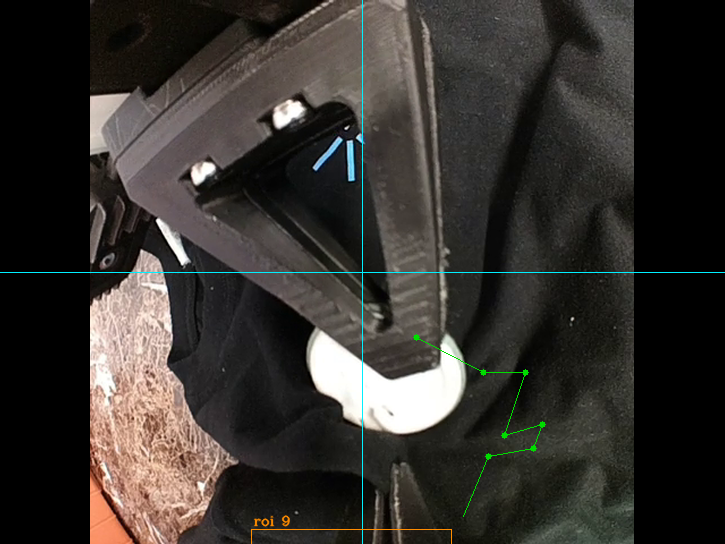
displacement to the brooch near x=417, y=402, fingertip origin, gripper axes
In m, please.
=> Right by 0.008m, then up by 0.014m, then forward by 0.015m
